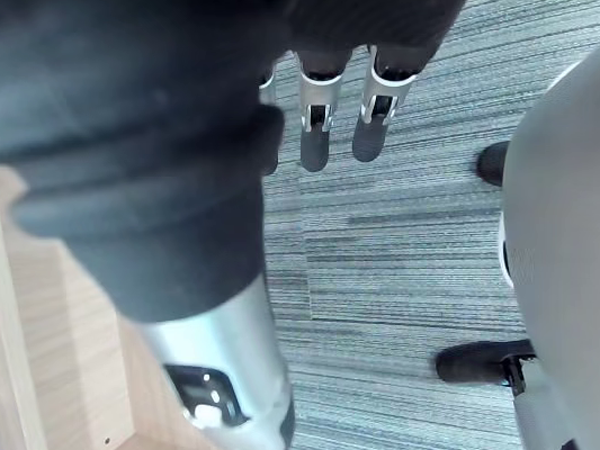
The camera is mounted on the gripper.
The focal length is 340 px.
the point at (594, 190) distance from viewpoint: 14.3 cm.
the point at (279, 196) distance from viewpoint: 68.3 cm.
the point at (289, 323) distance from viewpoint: 70.7 cm.
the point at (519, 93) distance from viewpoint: 52.2 cm.
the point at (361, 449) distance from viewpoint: 67.7 cm.
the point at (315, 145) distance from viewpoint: 18.4 cm.
